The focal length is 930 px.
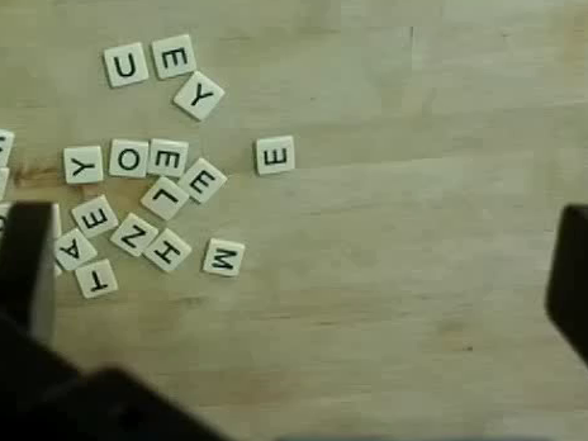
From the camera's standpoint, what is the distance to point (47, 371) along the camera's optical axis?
0.103 m

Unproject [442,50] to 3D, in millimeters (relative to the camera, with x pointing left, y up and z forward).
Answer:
(-71, 84, 467)

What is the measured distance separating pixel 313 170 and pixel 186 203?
0.218 ft

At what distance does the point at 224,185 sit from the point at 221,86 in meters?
0.053

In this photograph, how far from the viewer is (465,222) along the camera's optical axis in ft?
1.680

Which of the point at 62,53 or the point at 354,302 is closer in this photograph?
the point at 62,53

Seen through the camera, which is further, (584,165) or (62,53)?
(584,165)

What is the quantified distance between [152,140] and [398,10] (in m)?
0.133

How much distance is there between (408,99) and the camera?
1.559ft

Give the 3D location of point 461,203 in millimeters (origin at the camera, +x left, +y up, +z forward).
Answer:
(-85, 10, 507)

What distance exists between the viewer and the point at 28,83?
0.430 m

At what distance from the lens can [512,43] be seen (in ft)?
1.552

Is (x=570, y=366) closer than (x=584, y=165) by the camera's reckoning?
No

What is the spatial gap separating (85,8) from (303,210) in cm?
15.4

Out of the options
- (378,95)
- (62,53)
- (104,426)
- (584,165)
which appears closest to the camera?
(104,426)

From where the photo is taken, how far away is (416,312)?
0.531 metres

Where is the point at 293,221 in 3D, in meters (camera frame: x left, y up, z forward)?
(0.001, 0.000, 0.492)

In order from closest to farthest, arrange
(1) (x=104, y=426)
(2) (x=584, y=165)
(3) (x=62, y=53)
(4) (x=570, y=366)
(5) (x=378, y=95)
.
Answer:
(1) (x=104, y=426), (3) (x=62, y=53), (5) (x=378, y=95), (2) (x=584, y=165), (4) (x=570, y=366)

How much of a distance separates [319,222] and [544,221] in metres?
0.118

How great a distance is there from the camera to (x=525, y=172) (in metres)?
0.506

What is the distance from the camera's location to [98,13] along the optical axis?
0.423 metres

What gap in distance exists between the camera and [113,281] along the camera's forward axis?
48.3 centimetres

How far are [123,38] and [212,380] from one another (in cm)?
20.2
